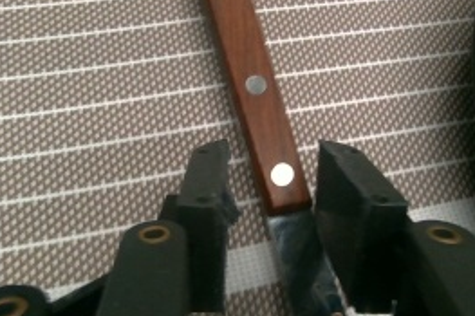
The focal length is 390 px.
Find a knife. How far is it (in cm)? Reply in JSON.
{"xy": [313, 295], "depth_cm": 9.1}
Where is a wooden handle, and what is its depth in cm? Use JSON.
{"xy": [257, 102], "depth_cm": 10.2}
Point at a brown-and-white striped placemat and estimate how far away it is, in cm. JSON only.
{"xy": [109, 94], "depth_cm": 12.0}
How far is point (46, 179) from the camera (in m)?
0.111
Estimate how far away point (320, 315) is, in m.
0.089
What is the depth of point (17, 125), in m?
0.115
